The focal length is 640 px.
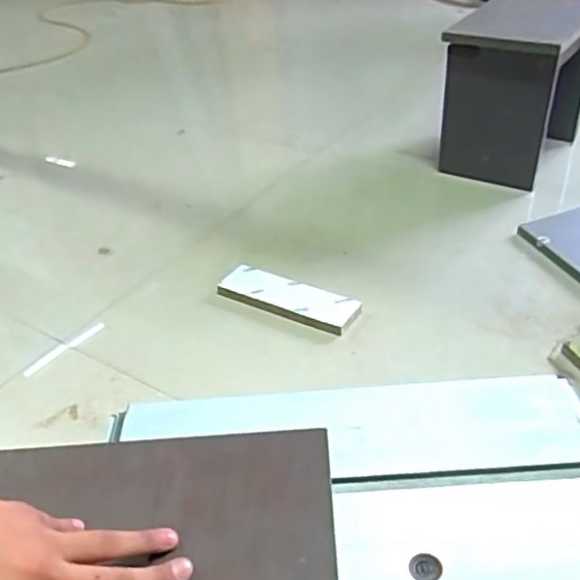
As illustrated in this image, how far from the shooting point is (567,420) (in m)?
0.484

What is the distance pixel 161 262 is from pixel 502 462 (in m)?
0.901

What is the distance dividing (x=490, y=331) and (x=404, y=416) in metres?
0.552

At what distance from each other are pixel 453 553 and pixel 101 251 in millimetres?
1073

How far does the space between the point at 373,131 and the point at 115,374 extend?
3.326 ft

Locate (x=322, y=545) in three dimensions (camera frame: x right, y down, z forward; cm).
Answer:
(2.1, 16.7, 40.0)

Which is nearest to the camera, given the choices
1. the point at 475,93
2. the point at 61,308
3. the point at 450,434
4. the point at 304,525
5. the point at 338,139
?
the point at 304,525

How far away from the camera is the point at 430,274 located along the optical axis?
114.3cm

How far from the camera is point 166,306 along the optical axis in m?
1.149

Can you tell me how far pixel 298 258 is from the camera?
1229 mm

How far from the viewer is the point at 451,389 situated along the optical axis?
516mm

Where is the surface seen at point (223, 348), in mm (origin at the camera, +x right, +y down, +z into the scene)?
(-111, 99, 1060)

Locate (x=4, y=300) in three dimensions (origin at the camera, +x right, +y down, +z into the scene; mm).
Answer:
(-549, 22, 1237)

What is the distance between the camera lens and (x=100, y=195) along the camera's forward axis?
1553mm

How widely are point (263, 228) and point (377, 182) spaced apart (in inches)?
15.24

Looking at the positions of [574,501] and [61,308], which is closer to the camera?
[574,501]

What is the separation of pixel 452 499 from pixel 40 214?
1.298 m

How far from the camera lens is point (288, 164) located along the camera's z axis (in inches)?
67.15

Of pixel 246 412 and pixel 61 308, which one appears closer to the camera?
pixel 246 412

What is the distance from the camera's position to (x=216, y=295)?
1152mm

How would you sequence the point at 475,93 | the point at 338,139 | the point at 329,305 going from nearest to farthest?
1. the point at 329,305
2. the point at 475,93
3. the point at 338,139

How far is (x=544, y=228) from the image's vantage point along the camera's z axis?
1.215 metres
